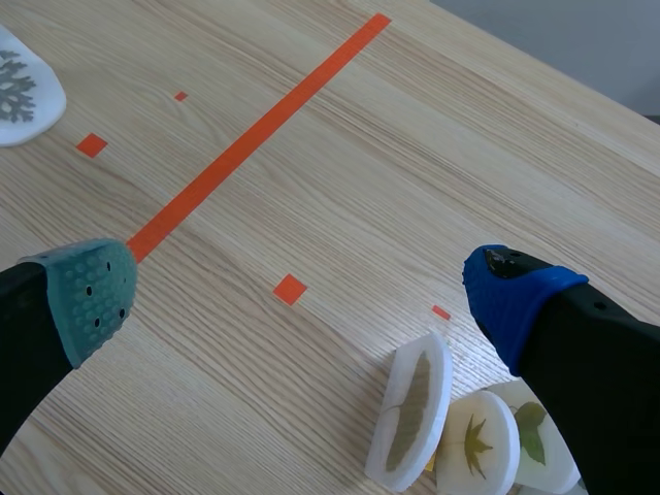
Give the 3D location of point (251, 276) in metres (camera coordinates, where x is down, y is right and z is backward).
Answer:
(0.025, -0.068, -0.325)

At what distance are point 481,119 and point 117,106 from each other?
1.186ft

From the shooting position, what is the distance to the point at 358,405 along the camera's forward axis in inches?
11.71

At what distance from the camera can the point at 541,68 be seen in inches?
18.40

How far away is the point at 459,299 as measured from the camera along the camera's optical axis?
0.341 meters

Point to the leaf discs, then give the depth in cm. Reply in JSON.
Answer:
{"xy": [411, 414], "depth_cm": 23.2}

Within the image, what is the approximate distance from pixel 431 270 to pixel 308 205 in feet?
0.397

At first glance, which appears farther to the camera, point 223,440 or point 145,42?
point 145,42

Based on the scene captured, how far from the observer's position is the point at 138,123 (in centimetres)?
36.8

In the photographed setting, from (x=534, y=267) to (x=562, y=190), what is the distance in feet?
1.200

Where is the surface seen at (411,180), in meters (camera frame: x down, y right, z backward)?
(-0.061, 0.071, -0.382)

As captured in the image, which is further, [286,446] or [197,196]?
[197,196]

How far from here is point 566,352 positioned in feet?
0.258

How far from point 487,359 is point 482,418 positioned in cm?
10.2

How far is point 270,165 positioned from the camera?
0.369 metres

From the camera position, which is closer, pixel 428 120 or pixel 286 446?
pixel 286 446

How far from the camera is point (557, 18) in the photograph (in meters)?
1.153

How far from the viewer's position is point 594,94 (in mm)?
460
